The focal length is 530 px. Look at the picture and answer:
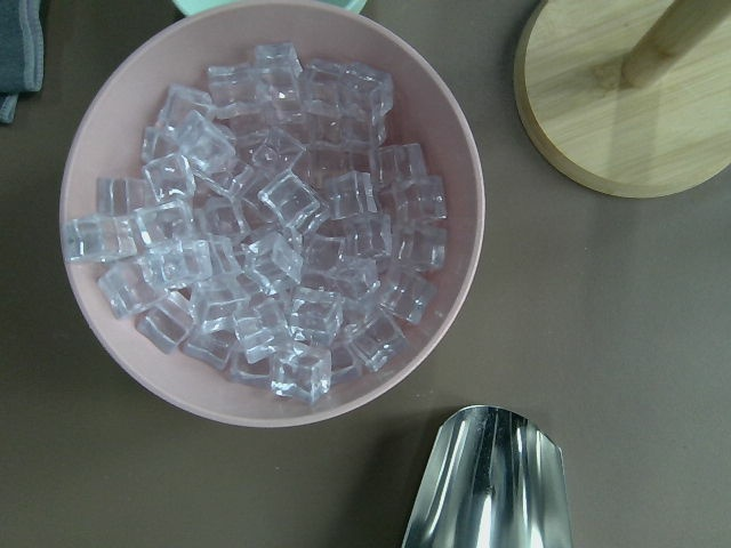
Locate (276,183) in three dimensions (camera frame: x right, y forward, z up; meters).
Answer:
(-0.049, 0.289, 0.049)

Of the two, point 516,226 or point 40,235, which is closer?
point 516,226

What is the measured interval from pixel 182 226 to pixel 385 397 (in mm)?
161

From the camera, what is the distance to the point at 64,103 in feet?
1.189

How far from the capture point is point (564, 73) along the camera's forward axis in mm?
324

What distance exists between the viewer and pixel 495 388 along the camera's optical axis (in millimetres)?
329

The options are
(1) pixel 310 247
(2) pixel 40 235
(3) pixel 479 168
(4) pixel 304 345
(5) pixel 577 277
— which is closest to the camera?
(3) pixel 479 168

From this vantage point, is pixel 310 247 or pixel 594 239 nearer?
pixel 310 247

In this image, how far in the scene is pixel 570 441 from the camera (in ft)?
1.064

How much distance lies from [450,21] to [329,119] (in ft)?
0.391

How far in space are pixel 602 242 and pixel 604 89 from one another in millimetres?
93

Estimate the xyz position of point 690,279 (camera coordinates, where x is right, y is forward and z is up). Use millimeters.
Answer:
(198, 323, -4)

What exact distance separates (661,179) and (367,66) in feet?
0.621

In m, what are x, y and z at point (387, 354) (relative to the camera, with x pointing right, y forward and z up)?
(0.010, 0.262, -0.041)

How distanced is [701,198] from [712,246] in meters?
0.030

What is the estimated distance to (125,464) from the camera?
1.131 feet

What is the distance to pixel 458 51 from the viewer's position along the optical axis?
0.343 metres

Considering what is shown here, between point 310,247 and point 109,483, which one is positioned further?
point 109,483

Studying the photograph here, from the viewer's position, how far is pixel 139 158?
29.4cm

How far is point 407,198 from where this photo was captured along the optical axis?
289 millimetres

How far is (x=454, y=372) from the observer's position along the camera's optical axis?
331 mm

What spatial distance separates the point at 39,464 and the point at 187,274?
7.67 inches

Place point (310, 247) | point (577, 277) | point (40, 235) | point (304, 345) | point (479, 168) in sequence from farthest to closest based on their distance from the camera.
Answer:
point (40, 235), point (577, 277), point (310, 247), point (304, 345), point (479, 168)
